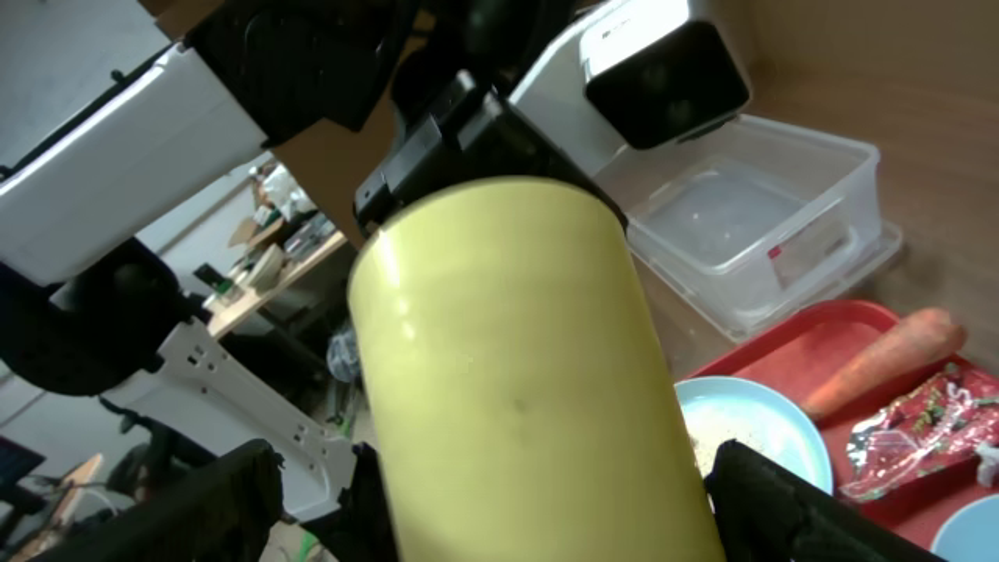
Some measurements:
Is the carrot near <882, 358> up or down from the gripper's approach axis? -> Down
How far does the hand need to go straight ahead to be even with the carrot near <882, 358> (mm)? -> Approximately 252 millimetres
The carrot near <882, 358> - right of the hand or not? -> Yes
